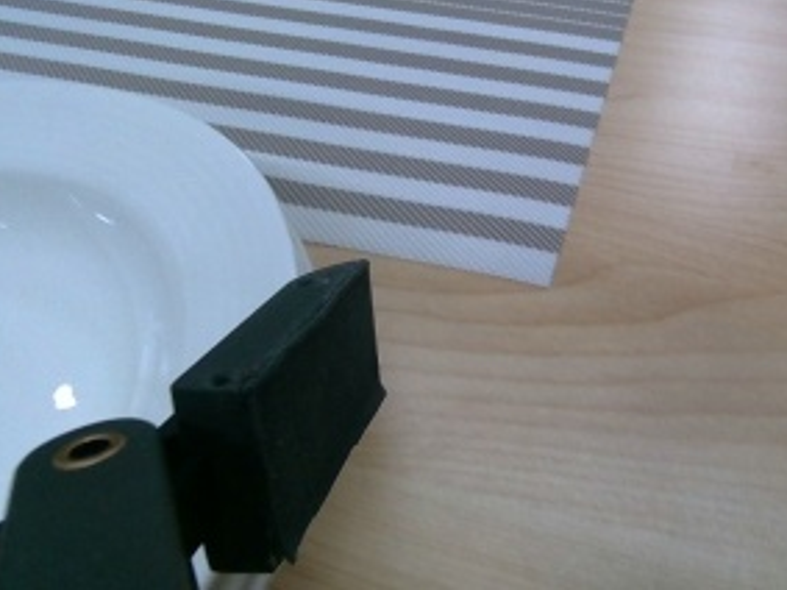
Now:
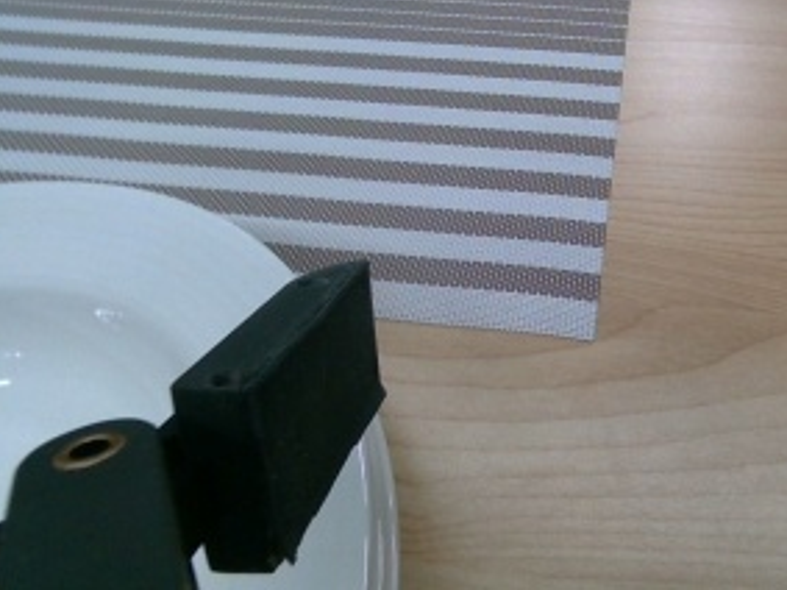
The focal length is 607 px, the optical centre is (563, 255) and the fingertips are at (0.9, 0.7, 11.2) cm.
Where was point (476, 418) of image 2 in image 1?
[425, 344]
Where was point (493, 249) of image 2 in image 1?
[467, 198]
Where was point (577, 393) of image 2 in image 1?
[525, 332]
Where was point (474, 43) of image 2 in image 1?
[473, 18]
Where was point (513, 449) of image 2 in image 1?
[455, 374]
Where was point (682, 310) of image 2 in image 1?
[638, 269]
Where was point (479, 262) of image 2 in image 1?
[451, 209]
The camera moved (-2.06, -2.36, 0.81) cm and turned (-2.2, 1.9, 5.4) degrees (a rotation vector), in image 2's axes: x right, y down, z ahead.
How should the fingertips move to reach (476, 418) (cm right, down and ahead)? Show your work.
Same point in image 1: (425, 344)
Lens distortion: small
Without the rotation = (425, 344) rotated by (2.2, -1.9, -5.4) degrees = (412, 334)
Disparity in y = 334 - 418 = -84 px
Pixels from centre = 334 - 255 = 79 px
Depth = (focal length * move down - pixels from centre * move ahead) / disparity = (607 * (-2.36) - 79 * 0.81) / (-84) = (-1432.52 - 63.99) / (-84) = -1496.51 / (-84) = 17.8 cm
Right of the camera = (x - centre x) * depth / focal length = (476 - 563) * 17.8 / 607 = -2.6 cm
Down from the camera = (y - centre y) * depth / focal length = (418 - 255) * 17.8 / 607 = 4.8 cm
Offset = (right, down, depth) - fingertips = (-2.6, 4.8, 17.8) - (0.9, 0.7, 11.2) = (-3.5, 4.1, 6.6) cm
Between the fingers? no
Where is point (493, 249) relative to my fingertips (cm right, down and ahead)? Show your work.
Same point in image 1: (467, 198)
Lens distortion: small
Without the rotation = (467, 198) rotated by (2.2, -1.9, -5.4) degrees = (440, 184)
Disparity in y = 184 - 249 = -65 px
Pixels from centre = 184 - 255 = -71 px
Depth = (focal length * move down - pixels from centre * move ahead) / disparity = (607 * (-2.36) - (-71) * 0.81) / (-65) = (-1432.52 - (-57.51)) / (-65) = -1375.01 / (-65) = 21.2 cm
Right of the camera = (x - centre x) * depth / focal length = (493 - 563) * 21.2 / 607 = -2.4 cm
Down from the camera = (y - centre y) * depth / focal length = (249 - 255) * 21.2 / 607 = -0.2 cm
Offset = (right, down, depth) - fingertips = (-2.4, -0.2, 21.2) - (0.9, 0.7, 11.2) = (-3.3, -0.9, 10.0) cm
Between the fingers? no
